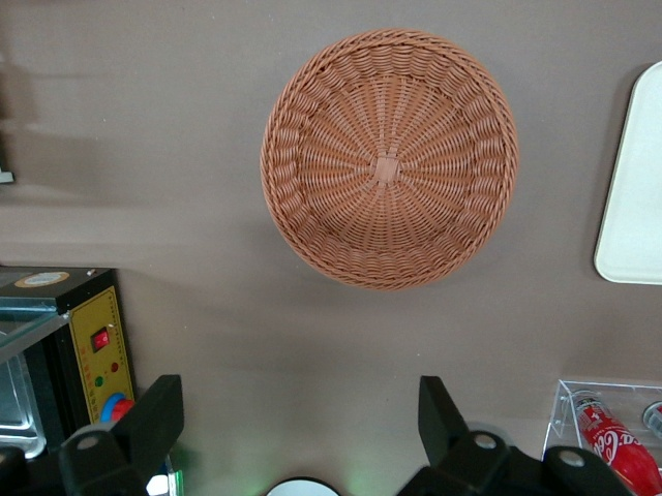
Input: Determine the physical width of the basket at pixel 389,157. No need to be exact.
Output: 11 inches
